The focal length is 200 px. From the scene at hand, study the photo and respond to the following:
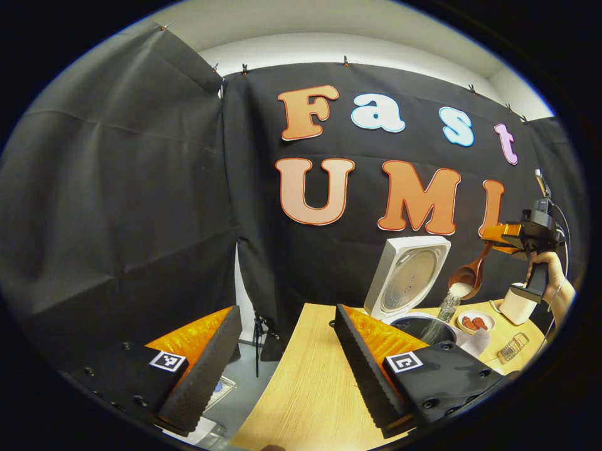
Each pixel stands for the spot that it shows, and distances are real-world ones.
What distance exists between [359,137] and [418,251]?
1.937 ft

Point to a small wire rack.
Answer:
(512,348)

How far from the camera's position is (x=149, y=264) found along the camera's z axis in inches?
16.13

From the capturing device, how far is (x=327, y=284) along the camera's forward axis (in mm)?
905

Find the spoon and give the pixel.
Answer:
[468,275]

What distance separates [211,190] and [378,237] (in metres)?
0.73

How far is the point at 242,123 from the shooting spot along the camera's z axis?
0.86 metres

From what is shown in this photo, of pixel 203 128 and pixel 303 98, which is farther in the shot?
pixel 303 98

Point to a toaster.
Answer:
(515, 304)

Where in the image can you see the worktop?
(305, 388)

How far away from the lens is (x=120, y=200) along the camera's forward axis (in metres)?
0.33

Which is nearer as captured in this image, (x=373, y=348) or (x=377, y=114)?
(x=373, y=348)

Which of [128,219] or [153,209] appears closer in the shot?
[128,219]

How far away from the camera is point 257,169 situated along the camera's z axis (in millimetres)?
913

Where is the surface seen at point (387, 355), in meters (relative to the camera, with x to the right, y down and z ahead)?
(0.046, 0.075, 0.075)

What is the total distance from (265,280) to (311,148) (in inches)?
30.64

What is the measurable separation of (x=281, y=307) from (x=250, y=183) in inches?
31.53

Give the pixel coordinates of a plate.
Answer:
(476, 323)

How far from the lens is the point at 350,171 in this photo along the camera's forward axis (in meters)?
0.77

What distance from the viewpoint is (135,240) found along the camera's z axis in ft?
1.22

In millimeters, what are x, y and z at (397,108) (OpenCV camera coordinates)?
(441, -589, 669)

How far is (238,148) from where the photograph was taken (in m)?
0.87

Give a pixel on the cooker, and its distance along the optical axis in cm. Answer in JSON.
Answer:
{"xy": [407, 285], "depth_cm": 43.9}
